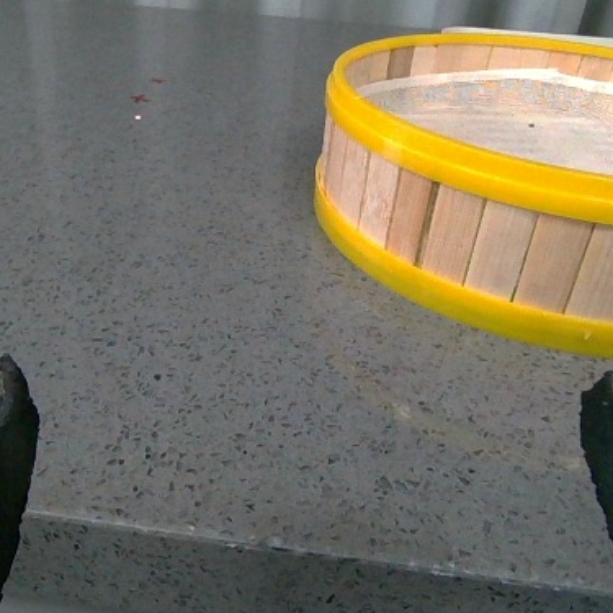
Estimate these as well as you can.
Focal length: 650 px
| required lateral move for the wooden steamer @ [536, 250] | right |
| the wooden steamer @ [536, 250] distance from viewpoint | 0.222 m |
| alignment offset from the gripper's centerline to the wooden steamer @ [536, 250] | right: 0.091 m / down: 0.035 m |
